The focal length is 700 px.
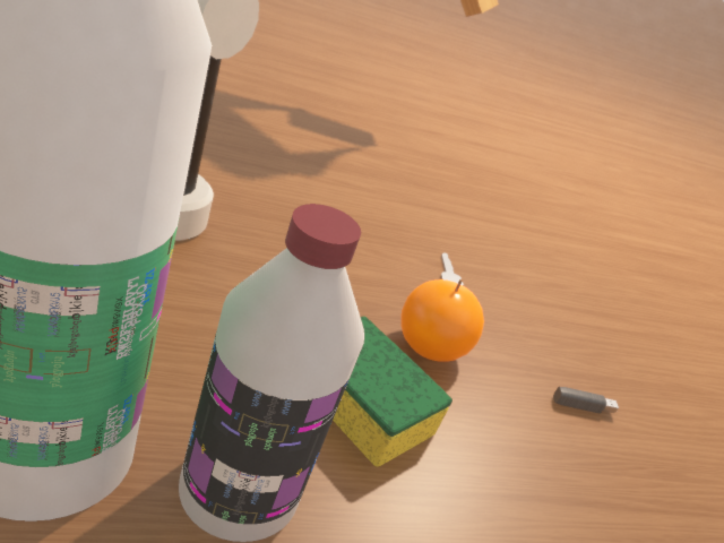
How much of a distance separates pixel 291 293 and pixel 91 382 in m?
0.093

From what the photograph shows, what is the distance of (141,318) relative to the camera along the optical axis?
302 millimetres

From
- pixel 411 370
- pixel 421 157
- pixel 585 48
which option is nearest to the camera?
pixel 411 370

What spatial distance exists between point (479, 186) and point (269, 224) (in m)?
0.313

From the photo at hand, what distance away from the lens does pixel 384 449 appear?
0.421 metres

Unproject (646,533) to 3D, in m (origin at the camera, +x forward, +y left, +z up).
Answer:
(0.453, -0.189, -0.174)

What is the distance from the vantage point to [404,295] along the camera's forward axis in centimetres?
59.4

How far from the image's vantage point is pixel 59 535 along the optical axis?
1.116ft

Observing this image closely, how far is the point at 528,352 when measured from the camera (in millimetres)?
581

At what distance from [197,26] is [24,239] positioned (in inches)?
3.80

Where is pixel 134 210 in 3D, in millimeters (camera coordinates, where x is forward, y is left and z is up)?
(261, 84, 22)

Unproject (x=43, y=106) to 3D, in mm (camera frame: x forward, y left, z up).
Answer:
(225, 100, 52)

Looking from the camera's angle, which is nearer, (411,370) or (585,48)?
(411,370)

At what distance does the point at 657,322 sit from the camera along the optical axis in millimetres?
692

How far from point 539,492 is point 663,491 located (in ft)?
0.352

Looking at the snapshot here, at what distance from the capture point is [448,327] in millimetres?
498

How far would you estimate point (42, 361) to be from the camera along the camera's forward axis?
0.285 metres

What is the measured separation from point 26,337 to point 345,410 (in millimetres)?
210

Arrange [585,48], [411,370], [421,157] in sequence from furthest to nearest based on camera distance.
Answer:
[585,48] > [421,157] > [411,370]

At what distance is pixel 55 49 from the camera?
0.708 ft

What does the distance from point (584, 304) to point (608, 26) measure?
1796 millimetres
